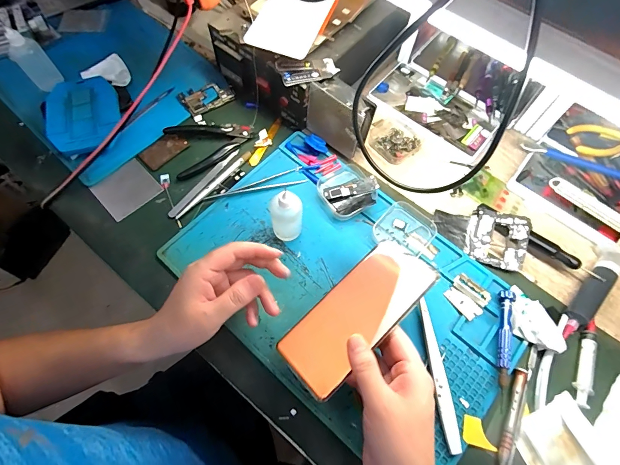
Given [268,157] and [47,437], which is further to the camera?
[268,157]

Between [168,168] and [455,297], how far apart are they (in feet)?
1.284

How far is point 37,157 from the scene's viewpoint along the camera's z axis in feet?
1.473

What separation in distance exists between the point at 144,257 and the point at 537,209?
0.494 metres

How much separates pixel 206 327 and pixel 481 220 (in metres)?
0.341

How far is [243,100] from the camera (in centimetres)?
49.8

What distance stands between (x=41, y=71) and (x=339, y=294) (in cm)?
50.7

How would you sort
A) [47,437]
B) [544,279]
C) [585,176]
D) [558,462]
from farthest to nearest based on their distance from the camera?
1. [585,176]
2. [544,279]
3. [558,462]
4. [47,437]

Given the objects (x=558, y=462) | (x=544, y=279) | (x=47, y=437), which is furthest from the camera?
(x=544, y=279)

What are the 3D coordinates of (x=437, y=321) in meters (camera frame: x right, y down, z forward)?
(0.143, 0.099, 0.383)

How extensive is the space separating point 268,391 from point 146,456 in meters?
0.122

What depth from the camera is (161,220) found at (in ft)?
1.387

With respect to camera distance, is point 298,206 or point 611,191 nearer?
point 298,206

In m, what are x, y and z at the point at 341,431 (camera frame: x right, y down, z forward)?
(0.030, 0.194, 0.335)

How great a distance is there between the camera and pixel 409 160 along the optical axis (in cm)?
47.5

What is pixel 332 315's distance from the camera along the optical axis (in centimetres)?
34.7

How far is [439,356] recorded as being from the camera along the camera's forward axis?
36.3cm

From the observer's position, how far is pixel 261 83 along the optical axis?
1.474 feet

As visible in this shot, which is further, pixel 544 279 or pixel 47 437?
pixel 544 279

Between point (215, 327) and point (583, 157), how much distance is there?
498 mm

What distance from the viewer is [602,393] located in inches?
14.03

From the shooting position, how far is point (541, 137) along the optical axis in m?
0.483

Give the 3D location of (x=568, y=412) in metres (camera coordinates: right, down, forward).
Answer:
(0.259, 0.180, 0.344)
